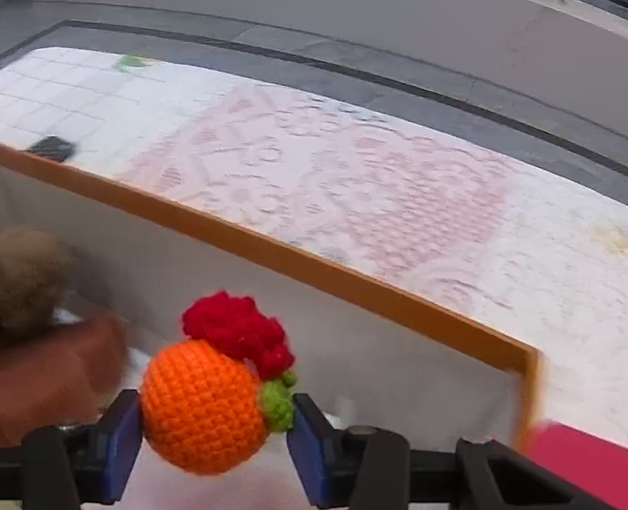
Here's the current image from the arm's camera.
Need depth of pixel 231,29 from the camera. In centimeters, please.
About 172.9 centimeters

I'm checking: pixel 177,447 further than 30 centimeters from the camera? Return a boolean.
False

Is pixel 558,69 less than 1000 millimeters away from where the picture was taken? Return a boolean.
False

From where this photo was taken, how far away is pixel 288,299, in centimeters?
About 21.9 centimeters

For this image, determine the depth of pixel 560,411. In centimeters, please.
About 29.4 centimeters

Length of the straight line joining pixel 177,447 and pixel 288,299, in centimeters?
About 10.7 centimeters

